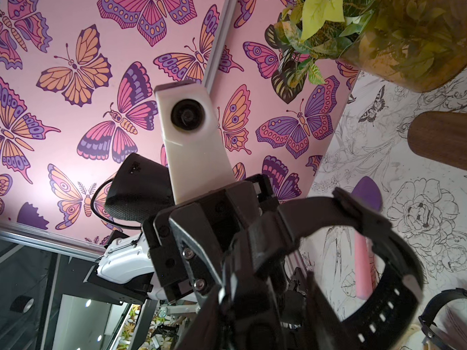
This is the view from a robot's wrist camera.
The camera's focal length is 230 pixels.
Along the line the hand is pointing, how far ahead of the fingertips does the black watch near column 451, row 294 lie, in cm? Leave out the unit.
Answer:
10.3
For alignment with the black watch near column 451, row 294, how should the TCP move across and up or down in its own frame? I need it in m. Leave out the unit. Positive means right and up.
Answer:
(+0.201, -0.137)
